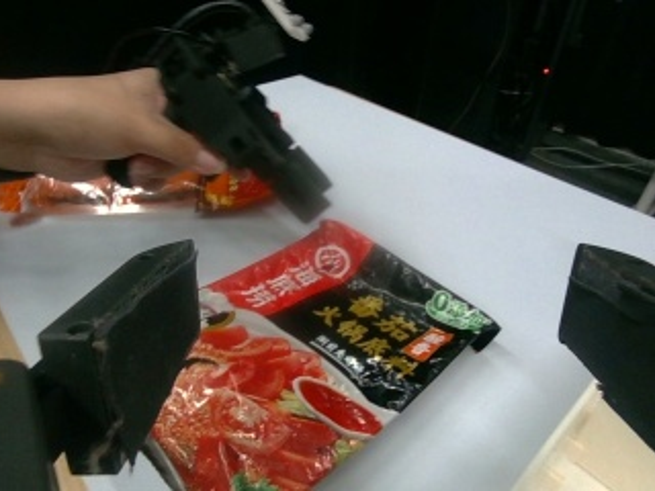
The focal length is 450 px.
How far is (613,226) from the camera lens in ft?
1.375

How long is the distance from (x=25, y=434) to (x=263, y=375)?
0.637 ft

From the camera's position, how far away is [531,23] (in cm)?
189.1

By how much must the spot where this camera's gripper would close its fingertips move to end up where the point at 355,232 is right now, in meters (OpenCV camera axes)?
(0.010, -0.016, 0.223)

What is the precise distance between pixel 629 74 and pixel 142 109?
2.210 metres

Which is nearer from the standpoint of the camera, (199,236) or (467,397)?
(467,397)

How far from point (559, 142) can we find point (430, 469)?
2.223 metres

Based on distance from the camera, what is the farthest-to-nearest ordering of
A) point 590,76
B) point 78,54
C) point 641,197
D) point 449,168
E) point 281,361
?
point 590,76, point 641,197, point 78,54, point 449,168, point 281,361

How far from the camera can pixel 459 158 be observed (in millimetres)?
518

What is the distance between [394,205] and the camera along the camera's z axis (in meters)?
0.432

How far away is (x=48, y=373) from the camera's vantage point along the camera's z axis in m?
0.063

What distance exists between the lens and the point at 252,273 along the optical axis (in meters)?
0.305

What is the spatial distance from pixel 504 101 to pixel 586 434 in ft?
5.661

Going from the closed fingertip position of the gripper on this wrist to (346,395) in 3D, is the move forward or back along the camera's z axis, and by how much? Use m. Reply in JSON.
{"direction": "forward", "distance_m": 0.122}

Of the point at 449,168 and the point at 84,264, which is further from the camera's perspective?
the point at 449,168

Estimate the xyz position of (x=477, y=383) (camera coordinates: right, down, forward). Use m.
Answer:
(0.093, 0.086, 0.273)

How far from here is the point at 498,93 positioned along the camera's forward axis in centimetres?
160.1

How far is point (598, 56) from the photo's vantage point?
190.2 centimetres

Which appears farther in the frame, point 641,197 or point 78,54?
point 641,197

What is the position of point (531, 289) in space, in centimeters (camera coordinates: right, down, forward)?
(15.9, 3.4, 34.3)

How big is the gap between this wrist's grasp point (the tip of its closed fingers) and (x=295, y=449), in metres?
0.135

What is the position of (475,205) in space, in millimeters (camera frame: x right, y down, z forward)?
(147, -40, 438)

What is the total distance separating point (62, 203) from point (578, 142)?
7.437 ft

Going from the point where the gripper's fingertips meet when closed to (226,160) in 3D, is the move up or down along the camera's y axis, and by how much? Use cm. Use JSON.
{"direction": "up", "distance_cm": 5.7}

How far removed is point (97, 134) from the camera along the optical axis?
0.261 metres

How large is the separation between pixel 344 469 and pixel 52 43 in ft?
3.981

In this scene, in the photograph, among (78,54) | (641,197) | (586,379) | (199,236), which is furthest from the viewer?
(641,197)
